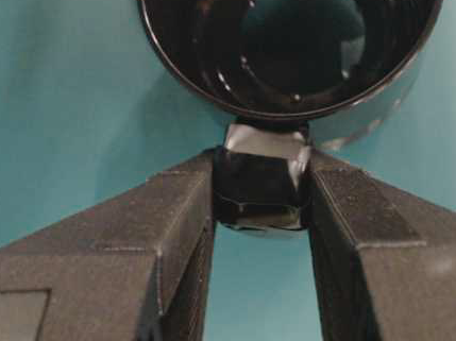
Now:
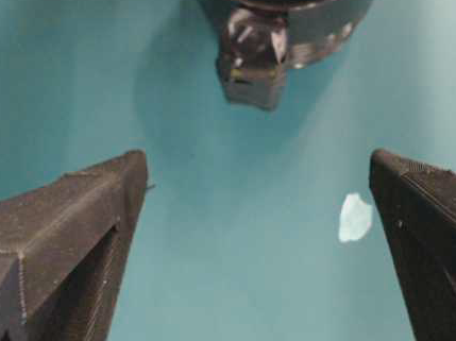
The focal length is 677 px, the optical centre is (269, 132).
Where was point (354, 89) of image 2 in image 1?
hidden
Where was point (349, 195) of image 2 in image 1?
hidden
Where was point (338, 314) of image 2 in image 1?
out of view
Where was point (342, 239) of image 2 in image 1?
out of view
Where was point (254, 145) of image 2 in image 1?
[262, 270]
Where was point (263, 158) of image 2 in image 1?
[274, 289]
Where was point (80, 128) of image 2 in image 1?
hidden
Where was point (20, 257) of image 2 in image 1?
on the gripper
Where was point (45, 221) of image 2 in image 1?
on the gripper
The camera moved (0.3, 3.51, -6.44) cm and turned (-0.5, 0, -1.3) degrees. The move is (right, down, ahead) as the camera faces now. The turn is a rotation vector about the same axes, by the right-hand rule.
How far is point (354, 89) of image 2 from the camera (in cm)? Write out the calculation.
Match in image 1: hidden, so can't triangulate
Depth ≈ 27.4 cm
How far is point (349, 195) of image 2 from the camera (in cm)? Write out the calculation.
Match in image 1: hidden, so can't triangulate
Depth ≈ 26.3 cm
